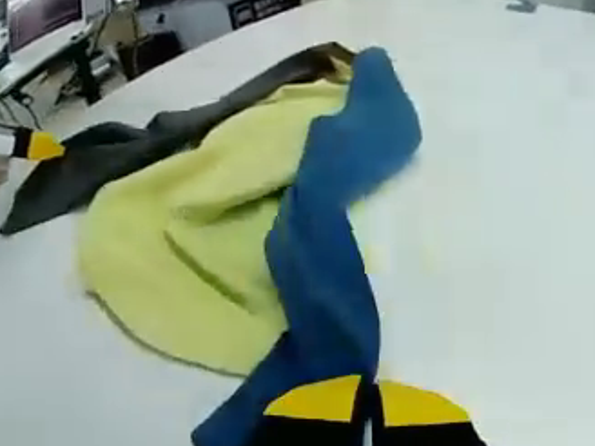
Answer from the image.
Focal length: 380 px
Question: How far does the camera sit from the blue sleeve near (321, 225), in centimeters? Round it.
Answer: 19 cm

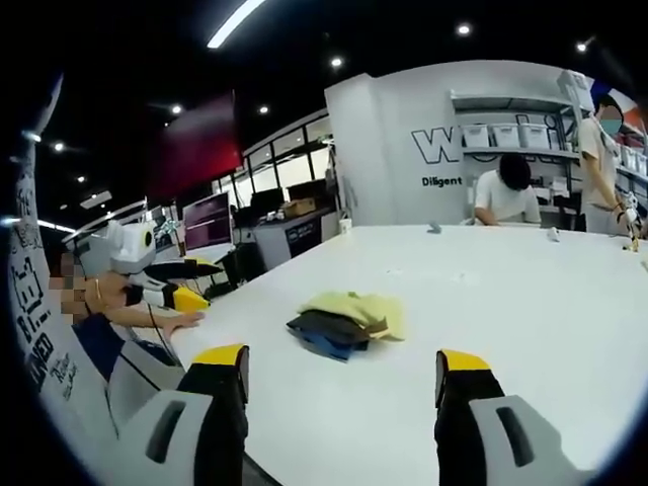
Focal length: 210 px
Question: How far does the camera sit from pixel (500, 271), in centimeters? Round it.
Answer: 49 cm

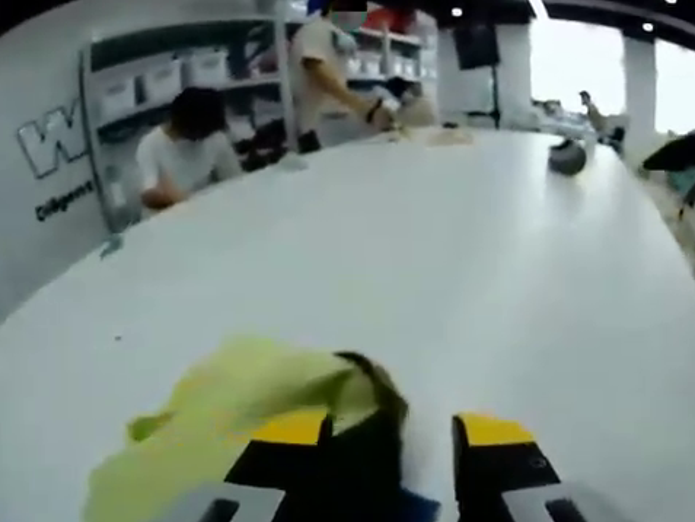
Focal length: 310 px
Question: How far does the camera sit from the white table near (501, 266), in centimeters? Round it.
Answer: 31 cm

